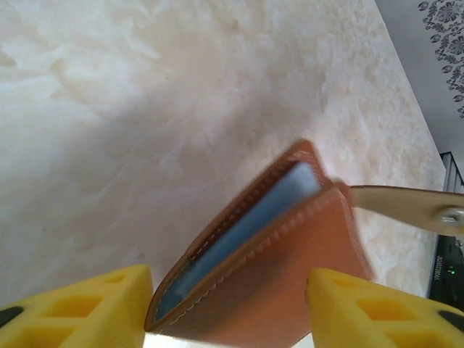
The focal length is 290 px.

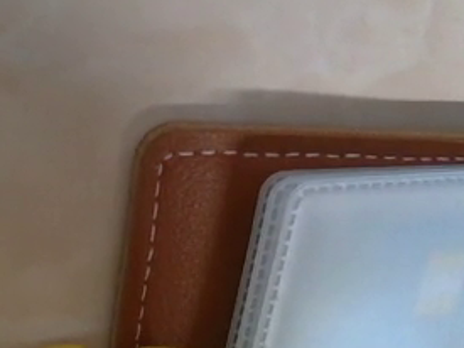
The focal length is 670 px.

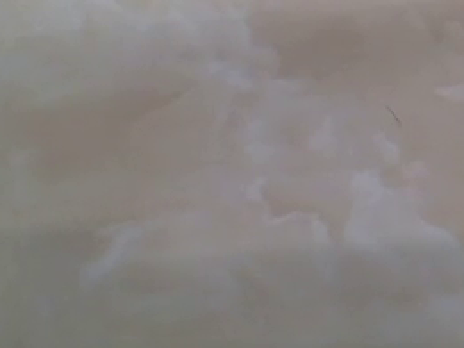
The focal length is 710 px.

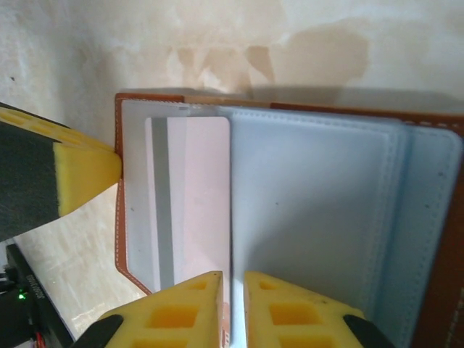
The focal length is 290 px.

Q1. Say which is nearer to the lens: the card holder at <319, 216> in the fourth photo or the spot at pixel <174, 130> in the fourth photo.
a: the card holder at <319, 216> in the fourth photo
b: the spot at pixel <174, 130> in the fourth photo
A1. a: the card holder at <319, 216> in the fourth photo

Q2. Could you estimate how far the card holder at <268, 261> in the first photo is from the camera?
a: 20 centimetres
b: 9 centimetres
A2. b: 9 centimetres

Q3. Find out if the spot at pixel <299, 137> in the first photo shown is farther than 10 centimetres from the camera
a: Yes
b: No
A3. a: Yes

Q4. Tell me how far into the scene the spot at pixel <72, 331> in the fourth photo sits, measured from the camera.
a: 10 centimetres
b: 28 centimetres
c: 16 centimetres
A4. b: 28 centimetres

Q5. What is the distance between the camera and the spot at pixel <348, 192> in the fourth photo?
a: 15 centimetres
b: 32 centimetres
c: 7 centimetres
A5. c: 7 centimetres

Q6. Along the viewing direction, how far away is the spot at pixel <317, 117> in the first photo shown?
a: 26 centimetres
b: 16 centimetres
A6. a: 26 centimetres

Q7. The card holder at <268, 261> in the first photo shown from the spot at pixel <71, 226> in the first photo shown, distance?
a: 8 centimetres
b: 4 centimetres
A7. a: 8 centimetres

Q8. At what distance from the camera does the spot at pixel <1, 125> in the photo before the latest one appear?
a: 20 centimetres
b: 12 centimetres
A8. a: 20 centimetres

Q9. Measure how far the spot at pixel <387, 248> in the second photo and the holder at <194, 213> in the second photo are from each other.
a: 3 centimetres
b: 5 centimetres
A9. a: 3 centimetres

